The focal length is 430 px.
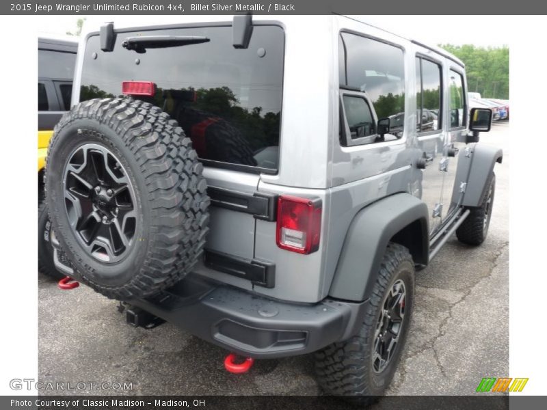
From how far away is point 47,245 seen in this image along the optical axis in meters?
3.66

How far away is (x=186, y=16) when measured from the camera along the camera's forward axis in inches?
86.4

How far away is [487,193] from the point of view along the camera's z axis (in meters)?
4.57

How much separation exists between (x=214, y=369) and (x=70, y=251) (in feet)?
3.84

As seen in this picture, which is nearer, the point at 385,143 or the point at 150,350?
the point at 385,143

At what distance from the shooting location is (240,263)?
82.8 inches

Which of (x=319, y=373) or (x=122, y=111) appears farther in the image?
(x=319, y=373)

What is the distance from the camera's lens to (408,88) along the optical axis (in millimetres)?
2740

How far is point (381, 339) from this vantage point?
2.50m

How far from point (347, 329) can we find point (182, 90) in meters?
1.48

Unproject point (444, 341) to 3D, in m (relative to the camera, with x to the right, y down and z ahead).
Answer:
(1.25, 1.00, 3.11)

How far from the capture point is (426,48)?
311 centimetres

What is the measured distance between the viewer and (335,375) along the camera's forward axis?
2.29 meters

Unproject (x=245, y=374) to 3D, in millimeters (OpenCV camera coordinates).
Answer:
(-176, 1078, 2707)

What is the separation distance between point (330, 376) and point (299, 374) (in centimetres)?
46

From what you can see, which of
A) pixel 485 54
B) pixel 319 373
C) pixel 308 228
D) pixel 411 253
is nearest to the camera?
pixel 308 228

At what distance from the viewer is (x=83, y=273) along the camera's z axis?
85.5 inches

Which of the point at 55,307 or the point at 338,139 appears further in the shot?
the point at 55,307

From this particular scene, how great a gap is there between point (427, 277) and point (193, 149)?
3.05m

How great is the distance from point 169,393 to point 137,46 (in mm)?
1983

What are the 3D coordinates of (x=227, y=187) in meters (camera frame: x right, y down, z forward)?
(-0.23, -0.09, 2.09)

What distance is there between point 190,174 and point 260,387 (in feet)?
4.79

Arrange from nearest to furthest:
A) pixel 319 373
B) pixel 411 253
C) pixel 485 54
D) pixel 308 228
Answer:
pixel 308 228, pixel 319 373, pixel 411 253, pixel 485 54
